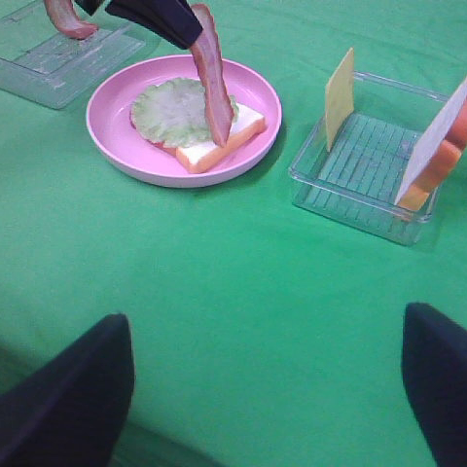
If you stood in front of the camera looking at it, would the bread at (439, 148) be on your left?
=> yes
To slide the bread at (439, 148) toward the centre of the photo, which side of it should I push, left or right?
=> right
